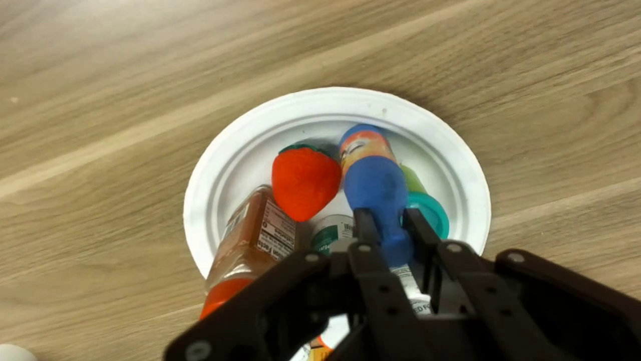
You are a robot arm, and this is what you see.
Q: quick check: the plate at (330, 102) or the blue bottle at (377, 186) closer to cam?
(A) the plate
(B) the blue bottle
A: (B)
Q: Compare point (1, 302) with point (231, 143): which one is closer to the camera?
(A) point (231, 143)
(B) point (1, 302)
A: (A)
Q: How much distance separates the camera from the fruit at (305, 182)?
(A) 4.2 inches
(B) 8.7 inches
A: (B)
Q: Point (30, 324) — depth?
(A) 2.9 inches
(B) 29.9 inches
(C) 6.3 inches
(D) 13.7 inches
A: (D)
